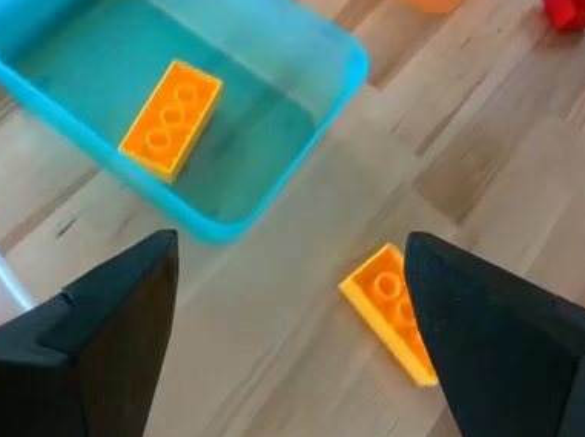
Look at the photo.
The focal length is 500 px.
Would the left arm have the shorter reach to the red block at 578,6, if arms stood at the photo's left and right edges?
no
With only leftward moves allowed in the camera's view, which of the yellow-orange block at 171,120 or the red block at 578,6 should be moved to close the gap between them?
the red block
